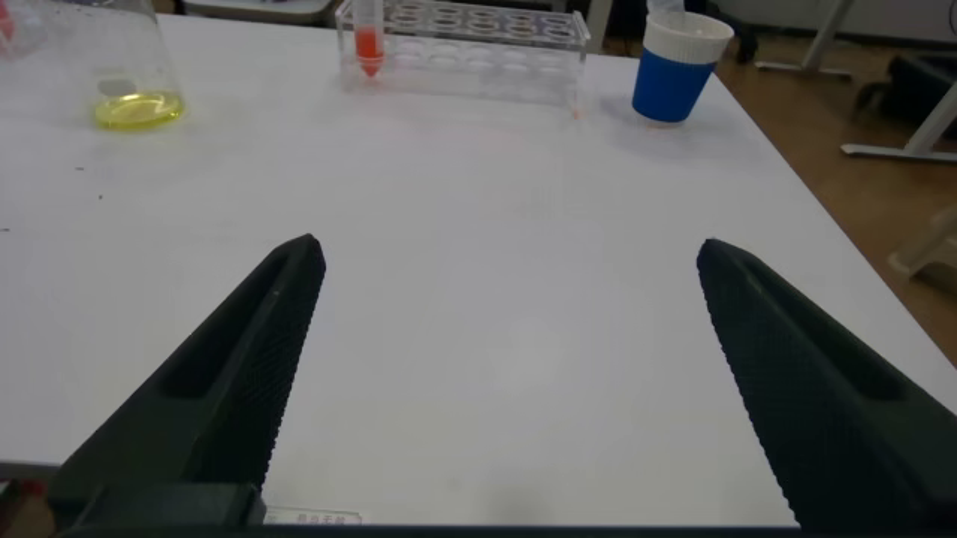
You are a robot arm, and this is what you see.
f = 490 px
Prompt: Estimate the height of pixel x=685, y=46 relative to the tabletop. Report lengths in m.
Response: 0.083

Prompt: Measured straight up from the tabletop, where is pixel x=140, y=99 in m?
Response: 0.026

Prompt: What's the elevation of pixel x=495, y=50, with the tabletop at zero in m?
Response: 0.038

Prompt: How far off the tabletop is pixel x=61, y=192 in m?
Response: 0.000

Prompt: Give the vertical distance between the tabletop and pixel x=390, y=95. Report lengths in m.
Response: 0.000

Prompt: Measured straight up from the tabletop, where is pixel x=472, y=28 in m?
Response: 0.062

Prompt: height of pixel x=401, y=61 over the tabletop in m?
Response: 0.023

